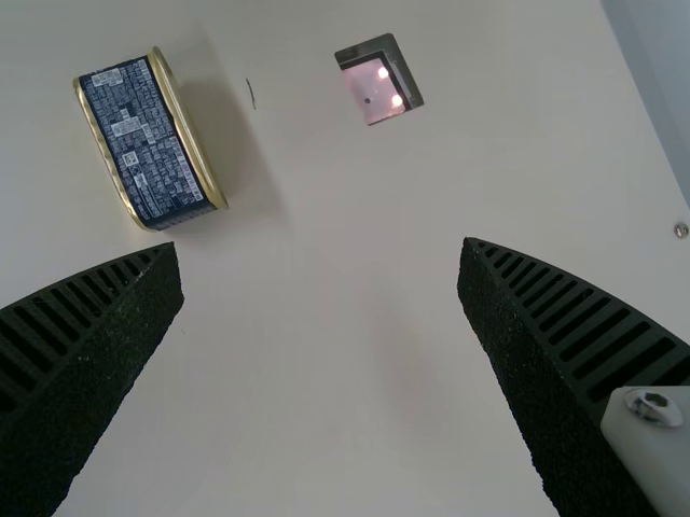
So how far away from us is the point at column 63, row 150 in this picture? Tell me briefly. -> Depth: 27.6cm.
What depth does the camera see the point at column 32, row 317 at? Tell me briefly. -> Around 8.2cm.
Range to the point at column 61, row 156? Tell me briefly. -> Roughly 27.5cm from the viewpoint.
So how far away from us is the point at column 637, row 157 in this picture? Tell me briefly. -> I'd estimate 37.2cm.
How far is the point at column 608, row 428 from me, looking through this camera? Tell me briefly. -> The depth is 6.2cm.
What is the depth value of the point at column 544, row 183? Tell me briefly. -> 35.0cm.
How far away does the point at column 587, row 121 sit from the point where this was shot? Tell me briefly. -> 36.3cm.
